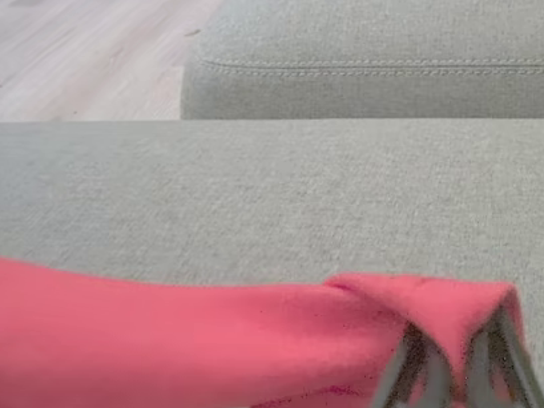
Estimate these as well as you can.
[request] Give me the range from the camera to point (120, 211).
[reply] 13 inches.
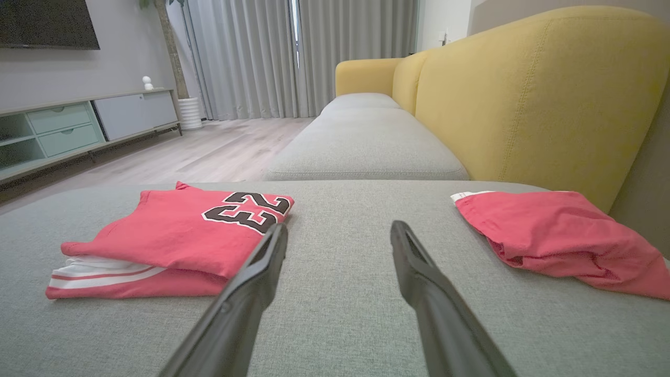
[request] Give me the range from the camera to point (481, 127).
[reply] 25 inches.
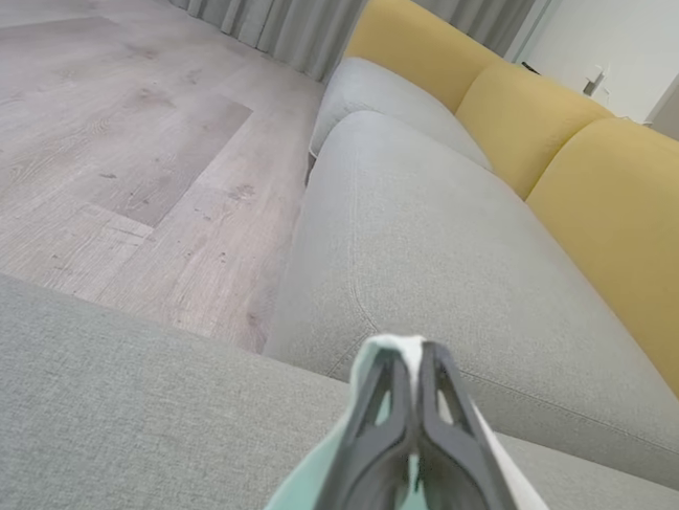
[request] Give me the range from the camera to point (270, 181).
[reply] 64 inches.
